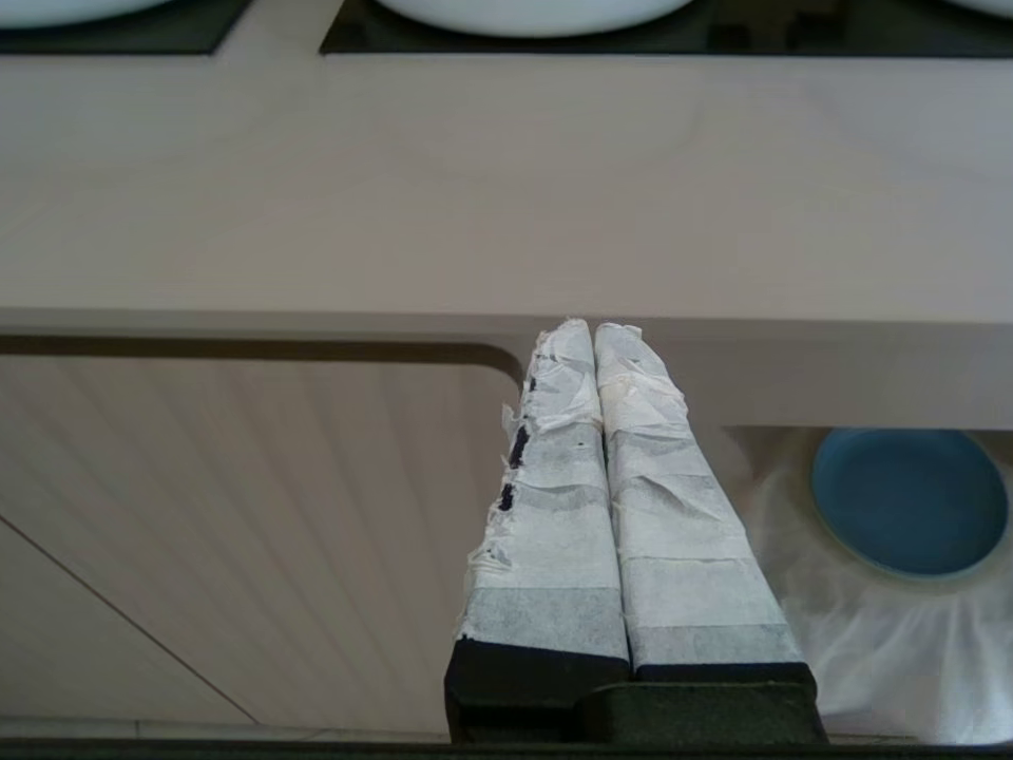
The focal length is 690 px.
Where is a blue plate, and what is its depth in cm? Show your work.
Pixel: (906, 483)
Opposite edges: (816, 501), (1007, 506)
Apparent size = sqrt((1007 - 816)^2 + (506 - 501)^2) = 191 px
Real size ≈ 18.1 cm
Distance from the camera = focal length * real size / apparent size = 690 * 18.1 / 191 = 65.4 cm
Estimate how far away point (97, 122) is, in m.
0.44
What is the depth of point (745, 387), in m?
0.35
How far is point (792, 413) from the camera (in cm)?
36.9
